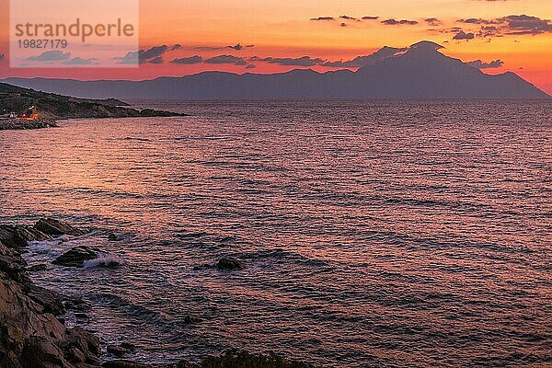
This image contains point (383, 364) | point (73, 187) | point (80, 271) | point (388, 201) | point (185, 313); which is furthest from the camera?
point (73, 187)

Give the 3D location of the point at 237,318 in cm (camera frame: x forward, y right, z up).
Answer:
(2991, -203, -715)

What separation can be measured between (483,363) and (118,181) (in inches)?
2231

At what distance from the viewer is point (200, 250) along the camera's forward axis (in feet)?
138

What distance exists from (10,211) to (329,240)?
3211cm

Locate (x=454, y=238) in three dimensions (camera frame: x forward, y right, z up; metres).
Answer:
(43.59, 13.77, -4.23)

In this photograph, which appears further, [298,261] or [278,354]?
[298,261]

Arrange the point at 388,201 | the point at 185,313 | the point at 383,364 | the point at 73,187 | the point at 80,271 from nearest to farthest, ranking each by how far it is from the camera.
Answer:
1. the point at 383,364
2. the point at 185,313
3. the point at 80,271
4. the point at 388,201
5. the point at 73,187

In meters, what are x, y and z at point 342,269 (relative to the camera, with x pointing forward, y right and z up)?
(36.88, 4.36, -5.57)

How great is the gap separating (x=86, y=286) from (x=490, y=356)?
77.2 ft

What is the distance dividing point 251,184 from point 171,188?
31.7 ft

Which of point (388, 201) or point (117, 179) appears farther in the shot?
point (117, 179)

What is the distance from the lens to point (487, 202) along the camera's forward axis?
57.2 metres

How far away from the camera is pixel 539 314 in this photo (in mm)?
29969

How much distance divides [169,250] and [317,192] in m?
25.0

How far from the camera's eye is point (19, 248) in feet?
139

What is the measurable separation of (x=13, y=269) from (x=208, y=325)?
42.2ft

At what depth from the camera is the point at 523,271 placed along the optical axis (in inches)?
1423

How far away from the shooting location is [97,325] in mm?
29156

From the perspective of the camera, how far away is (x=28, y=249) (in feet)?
139

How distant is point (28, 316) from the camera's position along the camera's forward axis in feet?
73.1

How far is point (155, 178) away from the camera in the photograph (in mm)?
74938

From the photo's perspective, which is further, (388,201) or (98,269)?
(388,201)
